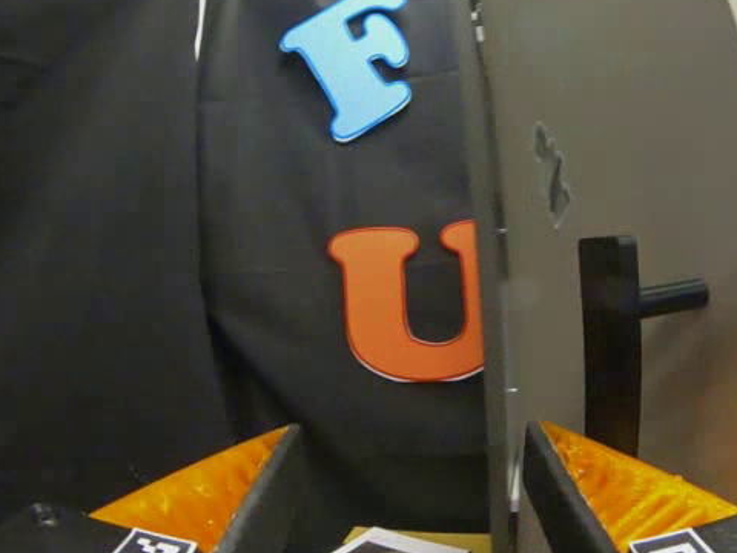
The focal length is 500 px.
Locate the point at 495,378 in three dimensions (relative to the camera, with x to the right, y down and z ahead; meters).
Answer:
(0.091, 0.088, 0.349)

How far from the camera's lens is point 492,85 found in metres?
0.324

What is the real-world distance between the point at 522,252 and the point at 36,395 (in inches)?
27.45

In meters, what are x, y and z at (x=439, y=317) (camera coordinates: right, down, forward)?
(0.124, 0.083, 0.857)

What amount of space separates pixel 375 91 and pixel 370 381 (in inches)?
24.20

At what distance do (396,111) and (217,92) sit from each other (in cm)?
37.4

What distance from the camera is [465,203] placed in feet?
2.762

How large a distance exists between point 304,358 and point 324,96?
572 mm

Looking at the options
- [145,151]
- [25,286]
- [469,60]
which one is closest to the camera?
[469,60]

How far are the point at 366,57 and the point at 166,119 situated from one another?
40.4cm

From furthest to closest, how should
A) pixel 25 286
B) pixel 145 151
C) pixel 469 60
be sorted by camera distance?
pixel 145 151 → pixel 25 286 → pixel 469 60

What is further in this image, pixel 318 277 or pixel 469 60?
pixel 318 277

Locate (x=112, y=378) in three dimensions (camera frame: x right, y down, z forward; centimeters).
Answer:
(-41.5, 19.6, 70.4)

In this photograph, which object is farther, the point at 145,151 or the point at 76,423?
the point at 145,151

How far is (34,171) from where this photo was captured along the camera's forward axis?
59.9cm

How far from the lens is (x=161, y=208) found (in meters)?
0.813

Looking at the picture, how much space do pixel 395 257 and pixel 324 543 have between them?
742mm

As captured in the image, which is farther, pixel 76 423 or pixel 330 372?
pixel 330 372

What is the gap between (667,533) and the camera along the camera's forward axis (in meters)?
0.074

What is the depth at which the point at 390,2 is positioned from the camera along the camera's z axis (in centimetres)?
81.7

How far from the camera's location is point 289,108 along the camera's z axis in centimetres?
89.7

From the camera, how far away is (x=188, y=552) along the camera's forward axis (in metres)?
0.076

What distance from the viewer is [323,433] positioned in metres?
0.916
